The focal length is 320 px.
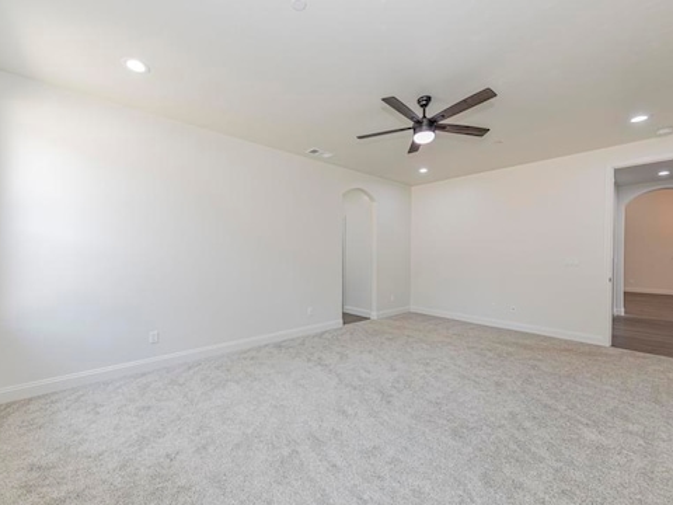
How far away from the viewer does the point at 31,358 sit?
2.68m

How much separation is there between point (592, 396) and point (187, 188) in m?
4.51

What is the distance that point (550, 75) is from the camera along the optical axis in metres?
2.65

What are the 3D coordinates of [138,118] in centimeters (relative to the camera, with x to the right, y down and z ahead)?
(-208, -139, 329)

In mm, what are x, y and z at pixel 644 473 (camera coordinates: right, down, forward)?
(1780, 1285, 1943)

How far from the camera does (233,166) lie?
4.03 meters

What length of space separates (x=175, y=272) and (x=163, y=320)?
0.53 metres

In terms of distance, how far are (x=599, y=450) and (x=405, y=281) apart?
4.68 meters

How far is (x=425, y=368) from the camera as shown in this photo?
11.8ft

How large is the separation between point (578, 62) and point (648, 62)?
0.52 meters

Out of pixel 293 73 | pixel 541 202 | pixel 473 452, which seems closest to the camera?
pixel 473 452

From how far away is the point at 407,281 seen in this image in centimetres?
681

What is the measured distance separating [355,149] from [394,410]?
128 inches

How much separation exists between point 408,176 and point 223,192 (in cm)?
347

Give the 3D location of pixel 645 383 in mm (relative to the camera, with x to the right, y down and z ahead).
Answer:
(2983, 1274, 3248)

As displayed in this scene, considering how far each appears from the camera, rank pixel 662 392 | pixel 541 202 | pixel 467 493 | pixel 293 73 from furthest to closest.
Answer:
pixel 541 202
pixel 662 392
pixel 293 73
pixel 467 493

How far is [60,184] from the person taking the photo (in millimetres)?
2841

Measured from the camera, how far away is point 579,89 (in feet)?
9.48

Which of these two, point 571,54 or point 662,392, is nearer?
point 571,54

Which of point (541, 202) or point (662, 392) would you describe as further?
point (541, 202)

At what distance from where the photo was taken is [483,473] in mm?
1907

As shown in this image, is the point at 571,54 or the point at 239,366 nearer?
the point at 571,54

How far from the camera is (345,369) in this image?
3511 millimetres
